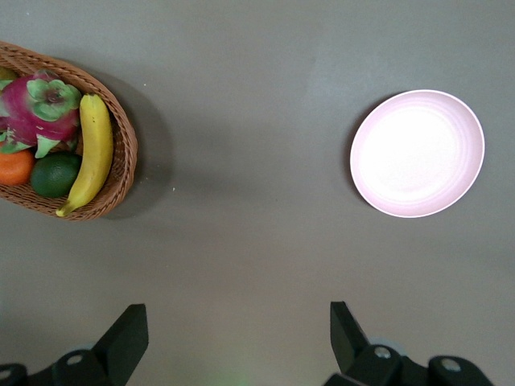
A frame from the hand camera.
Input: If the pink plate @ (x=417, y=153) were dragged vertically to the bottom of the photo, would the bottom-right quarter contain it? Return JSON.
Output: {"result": "yes"}
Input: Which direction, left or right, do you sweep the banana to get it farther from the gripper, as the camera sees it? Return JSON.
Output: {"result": "left"}
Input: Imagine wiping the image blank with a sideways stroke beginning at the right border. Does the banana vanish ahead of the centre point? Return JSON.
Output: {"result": "no"}
